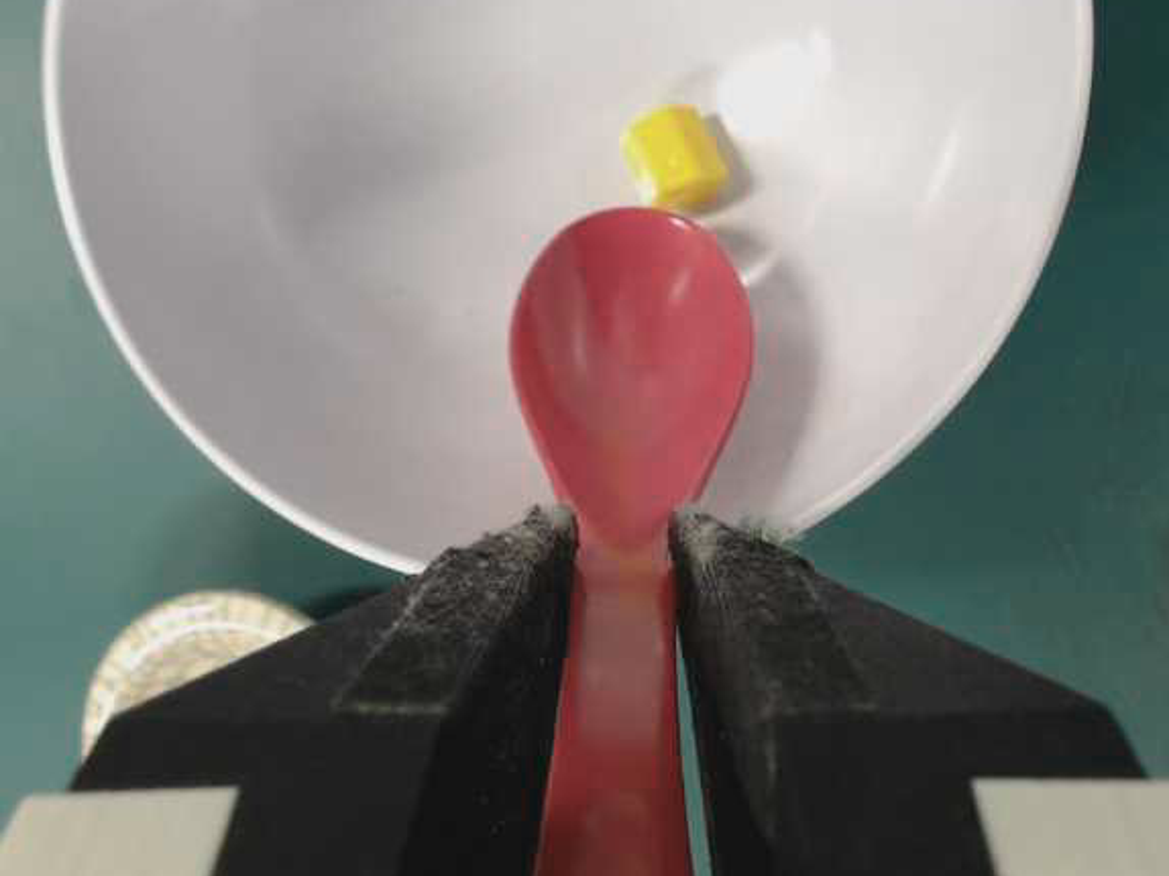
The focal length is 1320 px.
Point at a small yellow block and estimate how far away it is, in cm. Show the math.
Location: (673, 155)
Endpoints: (654, 112), (694, 208)
Size in the image = sqrt((694 - 654)**2 + (208 - 112)**2) = 104 px
Real size ~ 1.8 cm
Distance = focal length * real size / size in the image = 1320 * 1.8 / 104 = 22.8 cm
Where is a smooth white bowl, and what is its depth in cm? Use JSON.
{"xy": [267, 280], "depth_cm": 22.2}
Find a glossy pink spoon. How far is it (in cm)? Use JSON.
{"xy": [628, 371], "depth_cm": 19.4}
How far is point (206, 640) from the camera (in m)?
0.253
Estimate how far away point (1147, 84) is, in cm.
23.2
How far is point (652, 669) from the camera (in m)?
0.159
